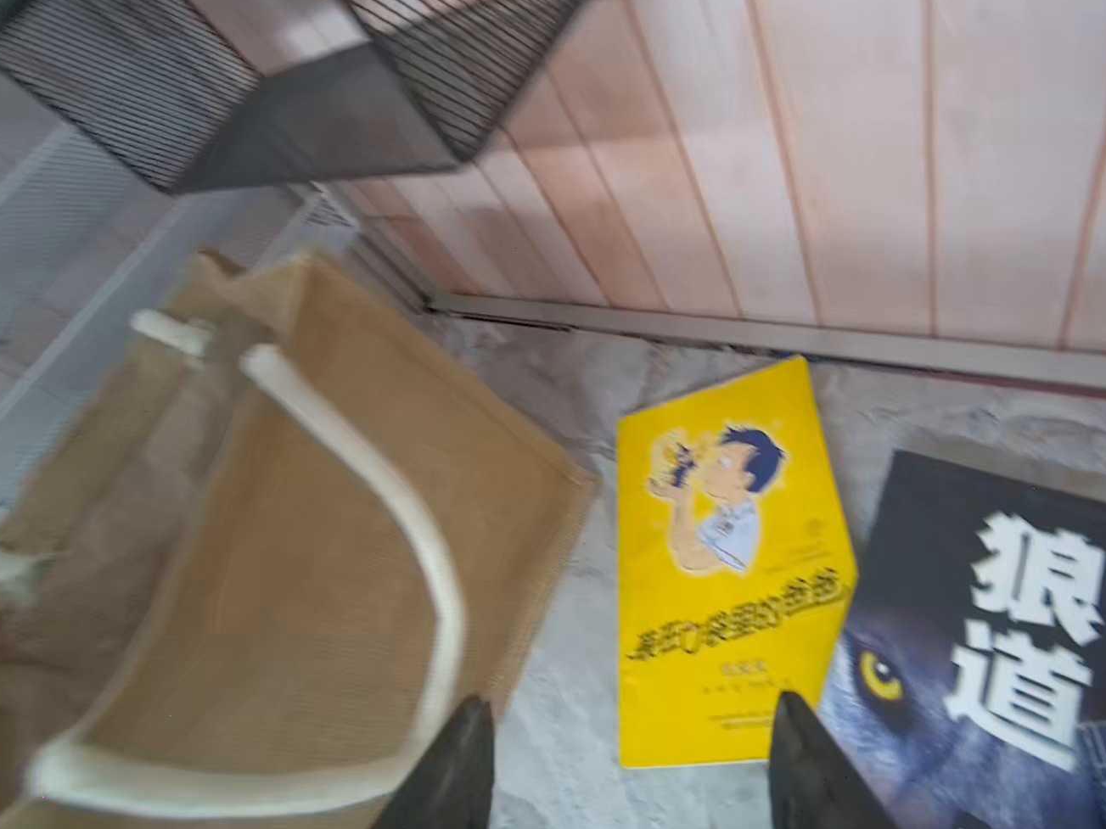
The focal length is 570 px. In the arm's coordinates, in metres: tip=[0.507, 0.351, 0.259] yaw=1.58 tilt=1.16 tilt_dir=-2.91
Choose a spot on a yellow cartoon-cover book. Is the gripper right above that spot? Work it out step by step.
Yellow cartoon-cover book: at (732, 531)
Where the gripper would land: (861, 815)
Offset right in the picture: about -0.047 m
Offset up in the picture: about 0.137 m
Picture right, in the arm's axes = (cos(yaw), sin(yaw)) = (cos(1.58), sin(1.58)) = (-0.009, 1.000)
Picture up, in the arm's axes = (-sin(yaw), cos(yaw)) = (-1.000, -0.009)
Move = offset right * picture right + offset up * picture up = -0.047 * (-0.009, 1.000) + 0.137 * (-1.000, -0.009) = (-0.137, -0.048) m
New position = tip + move = (0.507, 0.351) + (-0.137, -0.048) = (0.370, 0.303) m
Distance to move = sqrt((-0.137)^2 + (-0.048)^2) = 0.145 m
Lined up (within 0.02 m)? 0.145 >= 0.02, so no
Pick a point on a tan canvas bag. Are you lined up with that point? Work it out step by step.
Tan canvas bag: at (273, 560)
Where the gripper would land: (861, 815)
Offset right in the picture: about -0.186 m
Offset up in the picture: about 0.074 m
Picture right, in the arm's axes = (cos(yaw), sin(yaw)) = (cos(1.58), sin(1.58)) = (-0.009, 1.000)
Picture up, in the arm's axes = (-sin(yaw), cos(yaw)) = (-1.000, -0.009)
Move = offset right * picture right + offset up * picture up = -0.186 * (-0.009, 1.000) + 0.074 * (-1.000, -0.009) = (-0.072, -0.187) m
New position = tip + move = (0.507, 0.351) + (-0.072, -0.187) = (0.435, 0.164) m
Distance to move = sqrt((-0.072)^2 + (-0.187)^2) = 0.200 m
Lined up (within 0.02 m)? 0.200 >= 0.02, so no
